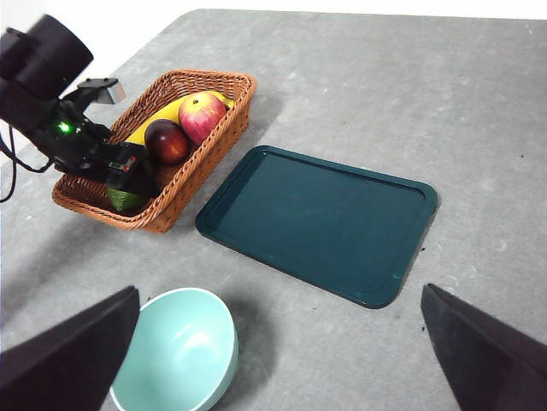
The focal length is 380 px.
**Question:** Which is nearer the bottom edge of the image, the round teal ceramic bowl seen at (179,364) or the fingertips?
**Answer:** the round teal ceramic bowl seen at (179,364)

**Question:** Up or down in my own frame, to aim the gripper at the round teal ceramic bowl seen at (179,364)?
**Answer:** down

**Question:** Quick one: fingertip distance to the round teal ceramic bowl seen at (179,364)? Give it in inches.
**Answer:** around 12.3 in

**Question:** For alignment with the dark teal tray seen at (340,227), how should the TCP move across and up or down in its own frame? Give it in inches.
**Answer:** 2.7 in right; 4.5 in down

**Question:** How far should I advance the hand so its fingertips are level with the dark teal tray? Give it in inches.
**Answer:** around 11.9 in

